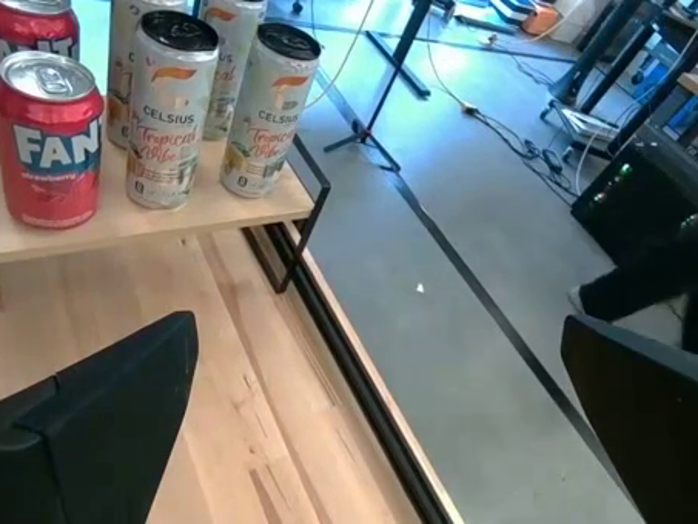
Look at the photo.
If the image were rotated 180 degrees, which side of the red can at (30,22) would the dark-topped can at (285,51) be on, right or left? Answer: Left.
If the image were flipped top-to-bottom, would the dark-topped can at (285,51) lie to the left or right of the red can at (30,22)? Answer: Right.
